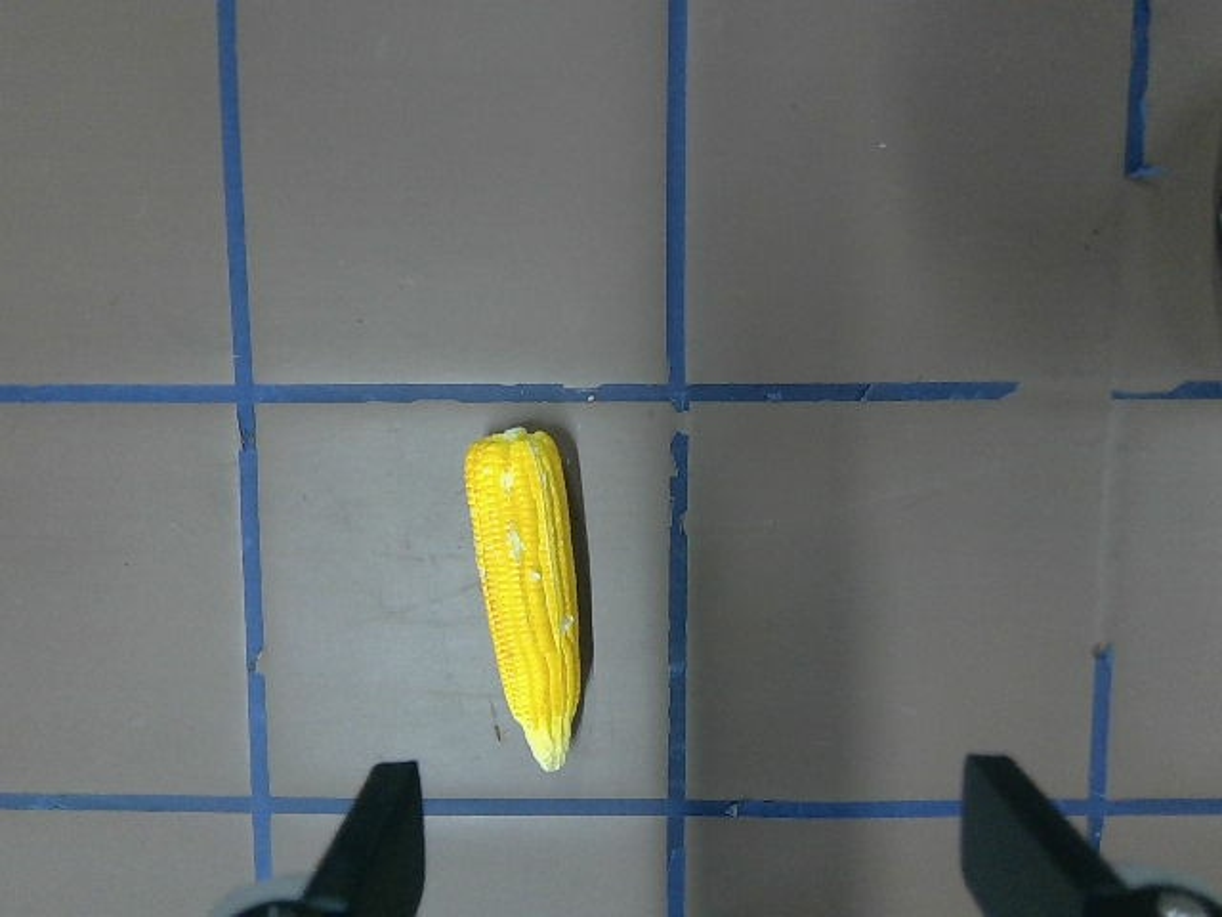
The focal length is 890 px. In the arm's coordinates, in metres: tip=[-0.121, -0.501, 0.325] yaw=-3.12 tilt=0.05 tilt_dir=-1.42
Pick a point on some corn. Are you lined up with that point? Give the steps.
Corn: at (516, 476)
Spot straight below the gripper: (647, 527)
Gap right in the picture ≈ -0.066 m
Gap up in the picture ≈ 0.034 m
Picture right, in the arm's axes = (cos(yaw), sin(yaw)) = (cos(-3.12), sin(-3.12)) = (-1.000, -0.022)
Picture up, in the arm's axes = (-sin(yaw), cos(yaw)) = (0.022, -1.000)
Move = gap right × picture right + gap up × picture up = -0.066 × (-1.000, -0.022) + 0.034 × (0.022, -1.000) = (0.067, -0.033) m
Goal = tip + move = (-0.121, -0.501) + (0.067, -0.033) = (-0.054, -0.534) m
Distance to move = √(0.067² + (-0.033)²) = 0.075 m
Lined up (within 0.02 m)? 0.075 ≥ 0.02, so no
